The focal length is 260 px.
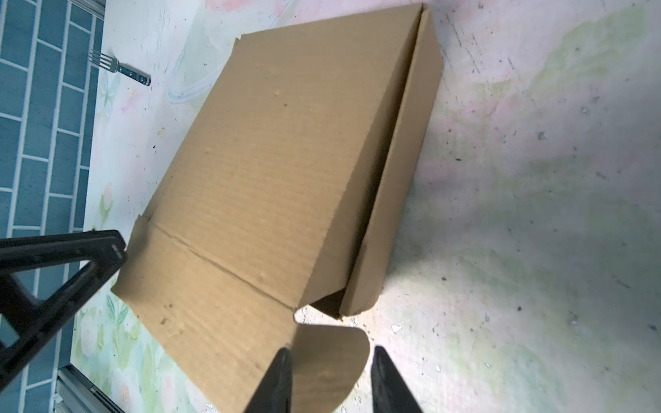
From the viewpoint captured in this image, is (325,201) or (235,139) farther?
(235,139)

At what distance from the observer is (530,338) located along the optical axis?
13.9 cm

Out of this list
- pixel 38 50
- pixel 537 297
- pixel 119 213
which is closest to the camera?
pixel 537 297

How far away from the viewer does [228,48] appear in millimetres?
312

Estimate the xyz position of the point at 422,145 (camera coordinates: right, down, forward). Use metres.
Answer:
(0.062, -0.038, 0.179)

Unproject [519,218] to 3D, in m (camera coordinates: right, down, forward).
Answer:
(0.105, 0.007, 0.147)

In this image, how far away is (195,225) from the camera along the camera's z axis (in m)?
0.150

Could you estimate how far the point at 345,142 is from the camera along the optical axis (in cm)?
12.3

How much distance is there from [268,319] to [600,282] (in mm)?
158

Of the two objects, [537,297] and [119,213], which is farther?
[119,213]

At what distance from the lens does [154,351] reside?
0.335 m

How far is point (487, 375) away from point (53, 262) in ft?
0.778

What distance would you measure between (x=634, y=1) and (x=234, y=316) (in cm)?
23.9

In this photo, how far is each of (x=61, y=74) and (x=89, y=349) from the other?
0.528 m

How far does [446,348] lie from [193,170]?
19.2 centimetres

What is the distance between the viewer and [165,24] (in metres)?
0.406

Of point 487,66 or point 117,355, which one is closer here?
point 487,66

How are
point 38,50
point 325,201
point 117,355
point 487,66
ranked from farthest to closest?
1. point 38,50
2. point 117,355
3. point 487,66
4. point 325,201

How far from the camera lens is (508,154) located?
0.153 meters

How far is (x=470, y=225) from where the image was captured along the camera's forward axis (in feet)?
0.522

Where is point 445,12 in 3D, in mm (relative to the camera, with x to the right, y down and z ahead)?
(78, -123, 181)

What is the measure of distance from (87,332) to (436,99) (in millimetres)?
650

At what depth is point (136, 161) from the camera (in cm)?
41.8
